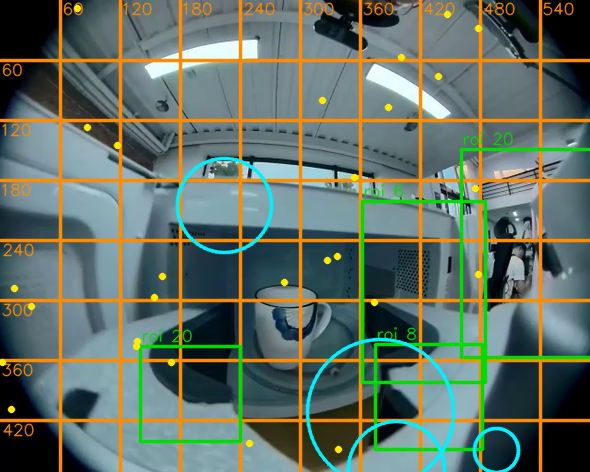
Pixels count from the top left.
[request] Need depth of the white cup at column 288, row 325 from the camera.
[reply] 13 centimetres.
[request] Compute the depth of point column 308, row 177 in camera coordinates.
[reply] 256 centimetres.
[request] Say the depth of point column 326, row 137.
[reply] 220 centimetres.
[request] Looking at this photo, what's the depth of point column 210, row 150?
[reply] 215 centimetres.
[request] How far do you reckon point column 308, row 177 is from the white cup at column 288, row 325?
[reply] 272 centimetres.
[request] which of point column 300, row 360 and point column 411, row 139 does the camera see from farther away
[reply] Point column 411, row 139.
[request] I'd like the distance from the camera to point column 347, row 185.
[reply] 264 centimetres.
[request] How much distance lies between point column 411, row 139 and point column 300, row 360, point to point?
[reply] 325 centimetres.
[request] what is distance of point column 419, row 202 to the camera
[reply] 209 centimetres.
